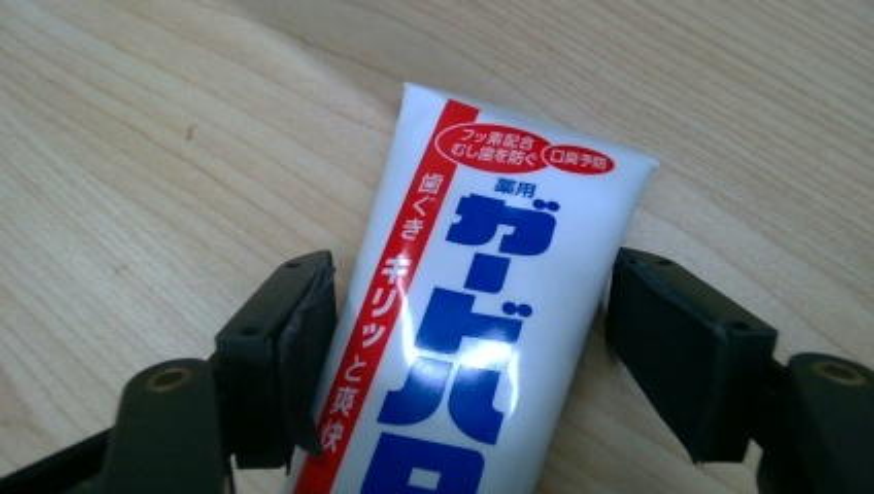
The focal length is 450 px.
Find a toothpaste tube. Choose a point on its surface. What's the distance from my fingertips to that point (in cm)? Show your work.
Where the fingertips would meet: pixel (471, 273), depth ≈ 11.2 cm
Toothpaste tube: pixel (508, 196), depth ≈ 9.4 cm
Ahead = object depth - fingertip depth = 9.4 - 11.2 = -1.8 cm
Right of the fingertips ≈ 0.6 cm
Down from the fingertips ≈ -1.7 cm
Straight-line distance = sqrt(ahead^2 + right^2 + down^2) = sqrt((-1.8)^2 + 0.6^2 + (-1.7)^2) = 2.5 cm
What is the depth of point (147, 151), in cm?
11.4
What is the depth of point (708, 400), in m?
0.07
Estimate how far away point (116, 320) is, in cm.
10.6
